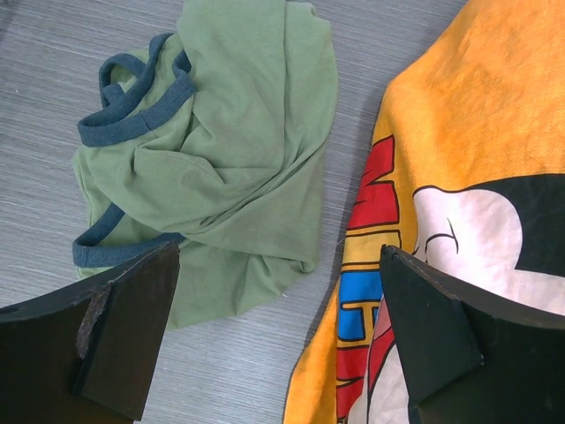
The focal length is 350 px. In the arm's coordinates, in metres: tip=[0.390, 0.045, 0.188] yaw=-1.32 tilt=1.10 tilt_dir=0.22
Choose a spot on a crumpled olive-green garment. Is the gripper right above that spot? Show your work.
Crumpled olive-green garment: pixel (221, 150)
Where the gripper would land: (269, 270)
Offset right in the picture ≈ -0.041 m
Offset up in the picture ≈ 0.091 m
Picture right, in the arm's axes = (cos(yaw), sin(yaw)) = (cos(-1.32), sin(-1.32)) = (0.248, -0.969)
Picture up, in the arm's axes = (-sin(yaw), cos(yaw)) = (0.969, 0.248)
Move = offset right · picture right + offset up · picture up = -0.041 · (0.248, -0.969) + 0.091 · (0.969, 0.248) = (0.078, 0.062) m
Target = tip + move = (0.390, 0.045) + (0.078, 0.062) = (0.468, 0.107) m
Distance to move = √(0.078² + 0.062²) = 0.100 m
Lined up (within 0.02 m)? 0.100 ≥ 0.02, so no
